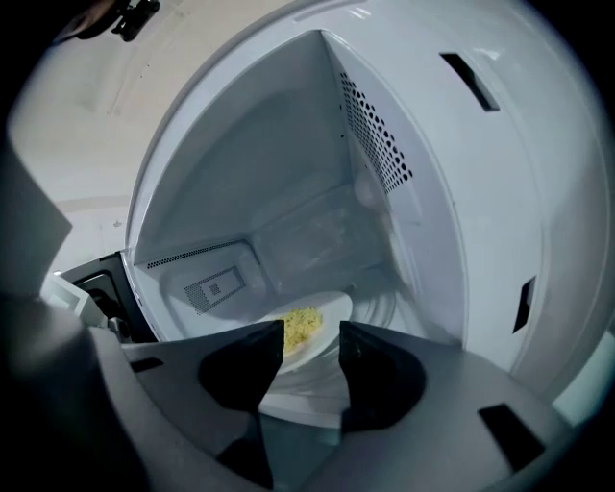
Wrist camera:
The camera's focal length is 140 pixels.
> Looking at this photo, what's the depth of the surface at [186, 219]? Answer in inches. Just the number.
5.1
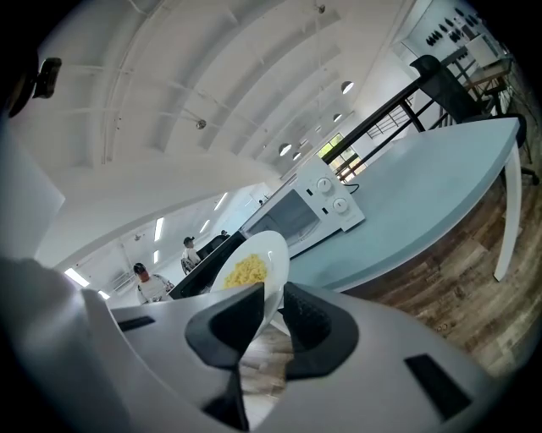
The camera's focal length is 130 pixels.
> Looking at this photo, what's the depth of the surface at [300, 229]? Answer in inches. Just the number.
22.9
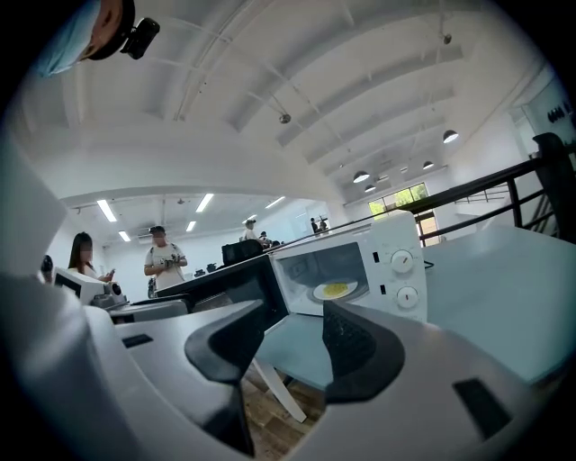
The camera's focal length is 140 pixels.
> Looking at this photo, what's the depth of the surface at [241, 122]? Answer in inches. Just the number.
91.4
